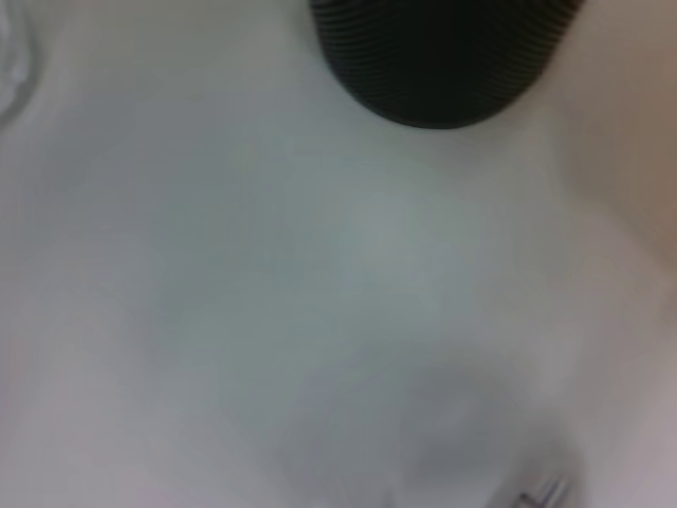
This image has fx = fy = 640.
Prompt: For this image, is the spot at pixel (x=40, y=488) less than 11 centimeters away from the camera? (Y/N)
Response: N

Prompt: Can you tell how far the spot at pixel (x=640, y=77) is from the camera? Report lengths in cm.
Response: ~20.4 centimeters

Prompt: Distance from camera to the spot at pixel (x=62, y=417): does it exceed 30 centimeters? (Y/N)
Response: N

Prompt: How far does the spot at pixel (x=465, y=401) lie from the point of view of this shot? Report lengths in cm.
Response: ~19.8 centimeters

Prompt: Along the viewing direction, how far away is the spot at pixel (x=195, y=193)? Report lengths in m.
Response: ~0.210 meters

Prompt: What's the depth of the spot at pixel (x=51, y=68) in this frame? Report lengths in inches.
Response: ~8.5 inches

